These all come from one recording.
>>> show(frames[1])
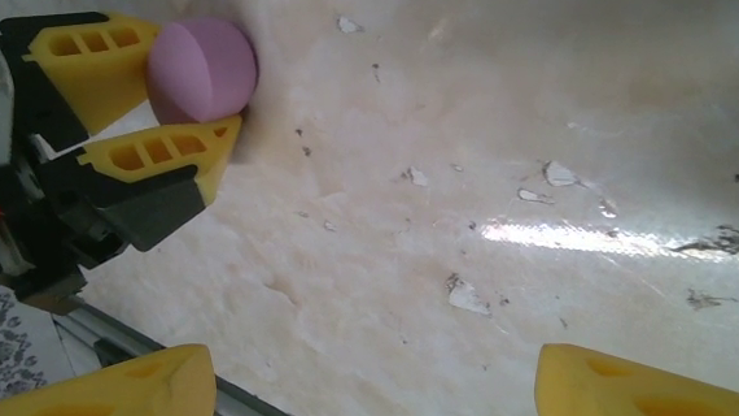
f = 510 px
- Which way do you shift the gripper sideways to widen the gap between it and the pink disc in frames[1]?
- Right
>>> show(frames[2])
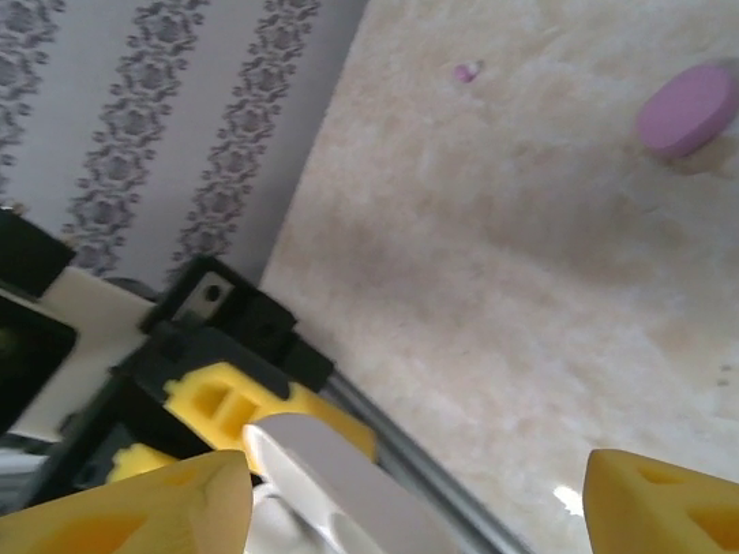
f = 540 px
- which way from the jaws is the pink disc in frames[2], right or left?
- Right
